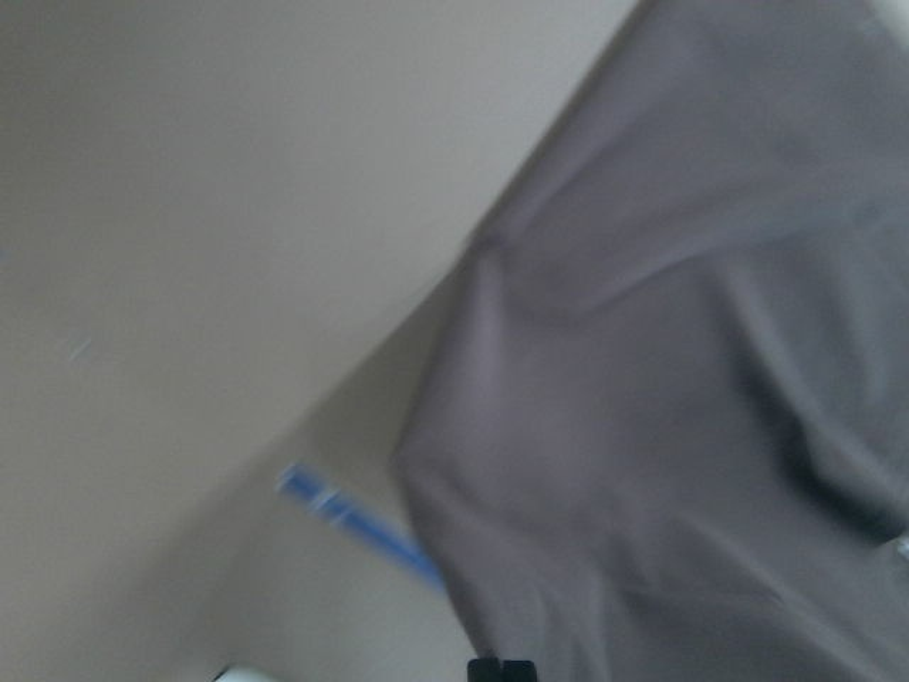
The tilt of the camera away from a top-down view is 18 degrees.
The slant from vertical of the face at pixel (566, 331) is 85 degrees.
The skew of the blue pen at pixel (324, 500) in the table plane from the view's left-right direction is 38 degrees.
